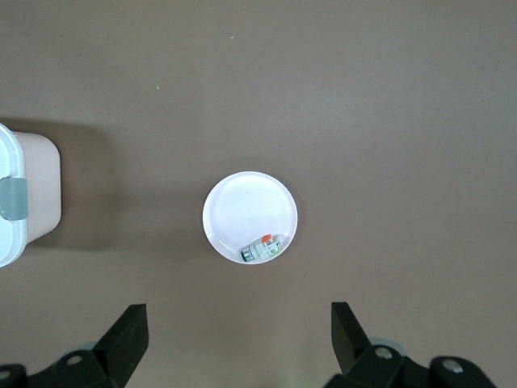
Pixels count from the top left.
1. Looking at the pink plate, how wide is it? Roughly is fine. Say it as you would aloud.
Nineteen centimetres.
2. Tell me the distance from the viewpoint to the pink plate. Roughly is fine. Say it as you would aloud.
Sixty-two centimetres.
